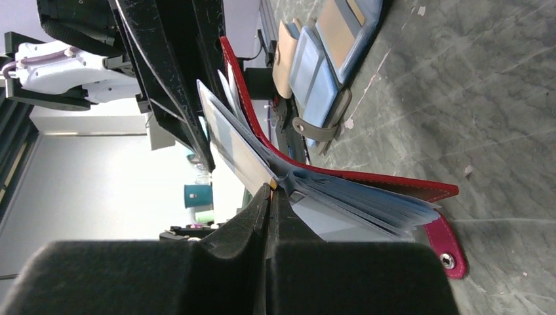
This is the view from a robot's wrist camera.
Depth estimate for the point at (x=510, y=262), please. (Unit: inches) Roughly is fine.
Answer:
6
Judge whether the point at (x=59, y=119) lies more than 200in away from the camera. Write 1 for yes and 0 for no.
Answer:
0
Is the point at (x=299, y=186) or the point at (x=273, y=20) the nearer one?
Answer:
point at (x=299, y=186)
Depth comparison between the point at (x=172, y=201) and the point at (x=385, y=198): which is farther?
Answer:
point at (x=172, y=201)
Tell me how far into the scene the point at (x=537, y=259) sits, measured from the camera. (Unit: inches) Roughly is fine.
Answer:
5
